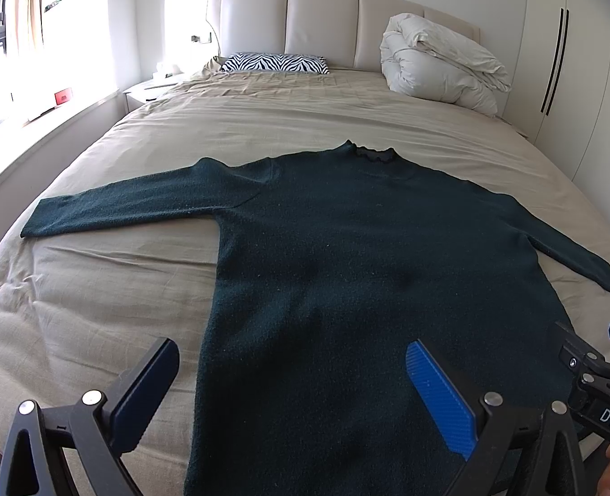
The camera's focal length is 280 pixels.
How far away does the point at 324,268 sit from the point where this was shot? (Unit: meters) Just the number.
0.290
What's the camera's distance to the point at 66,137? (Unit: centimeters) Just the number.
102.5
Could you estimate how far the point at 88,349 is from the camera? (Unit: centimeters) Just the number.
18.7
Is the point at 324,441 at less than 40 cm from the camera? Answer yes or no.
yes
